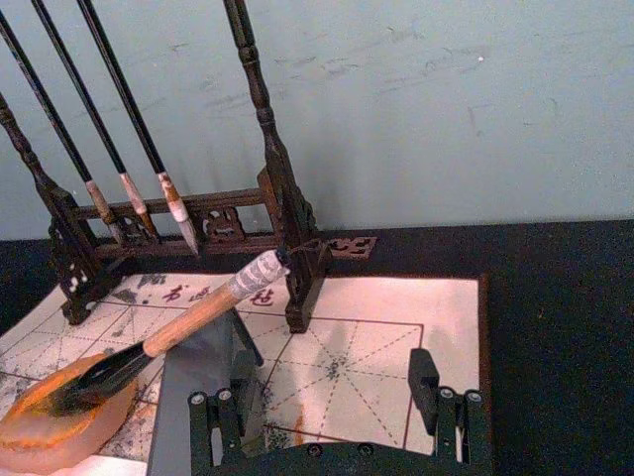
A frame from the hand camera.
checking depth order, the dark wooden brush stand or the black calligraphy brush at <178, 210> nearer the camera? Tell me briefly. The black calligraphy brush is the nearer one.
